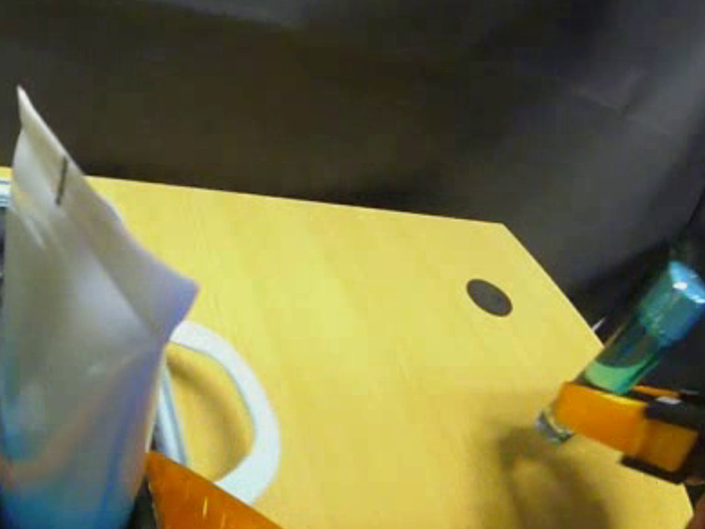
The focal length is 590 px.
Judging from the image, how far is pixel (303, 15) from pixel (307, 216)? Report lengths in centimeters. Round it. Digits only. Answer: 22
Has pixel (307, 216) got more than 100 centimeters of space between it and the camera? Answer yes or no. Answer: No.
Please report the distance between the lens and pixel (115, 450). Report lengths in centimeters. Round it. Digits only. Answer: 9
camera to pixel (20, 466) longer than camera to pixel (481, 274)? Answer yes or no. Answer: No.
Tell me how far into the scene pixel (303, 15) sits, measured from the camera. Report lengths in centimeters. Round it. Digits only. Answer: 44
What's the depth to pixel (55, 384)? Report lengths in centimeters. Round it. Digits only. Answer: 9
